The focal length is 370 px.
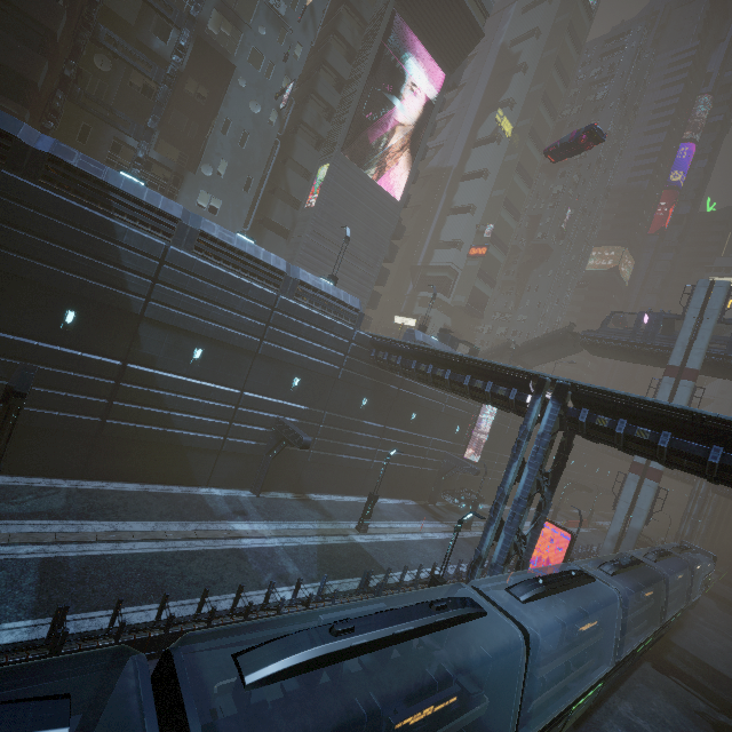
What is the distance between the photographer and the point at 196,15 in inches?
964

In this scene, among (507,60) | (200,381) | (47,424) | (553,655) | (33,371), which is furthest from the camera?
(507,60)

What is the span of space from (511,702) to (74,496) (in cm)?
1790

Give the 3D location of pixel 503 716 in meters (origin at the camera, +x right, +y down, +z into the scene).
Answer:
(3.32, 8.45, 8.82)

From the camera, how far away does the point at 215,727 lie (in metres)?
5.92

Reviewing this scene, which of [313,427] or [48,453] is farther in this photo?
[313,427]

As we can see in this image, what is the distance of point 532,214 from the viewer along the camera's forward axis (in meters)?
69.6

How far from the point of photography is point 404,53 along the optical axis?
169 feet

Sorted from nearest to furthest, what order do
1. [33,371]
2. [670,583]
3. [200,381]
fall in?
[33,371]
[200,381]
[670,583]

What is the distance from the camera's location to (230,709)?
9.61 m

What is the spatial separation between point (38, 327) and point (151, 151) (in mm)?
17739

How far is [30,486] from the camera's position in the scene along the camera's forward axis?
15.6 metres

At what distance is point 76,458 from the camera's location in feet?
56.3

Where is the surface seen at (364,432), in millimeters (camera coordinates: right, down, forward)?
(-130, 5084, 27812)

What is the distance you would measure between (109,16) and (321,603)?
36137 mm

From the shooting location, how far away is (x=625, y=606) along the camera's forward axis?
16344 millimetres

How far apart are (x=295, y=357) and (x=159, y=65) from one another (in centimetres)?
2418

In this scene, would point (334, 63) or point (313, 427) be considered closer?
point (313, 427)

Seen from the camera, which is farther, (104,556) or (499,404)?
(499,404)

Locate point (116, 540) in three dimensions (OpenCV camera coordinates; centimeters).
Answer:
(-974, 680, 1427)

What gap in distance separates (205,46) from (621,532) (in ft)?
168

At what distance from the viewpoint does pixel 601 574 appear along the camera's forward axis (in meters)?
17.5

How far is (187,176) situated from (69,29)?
31.3ft
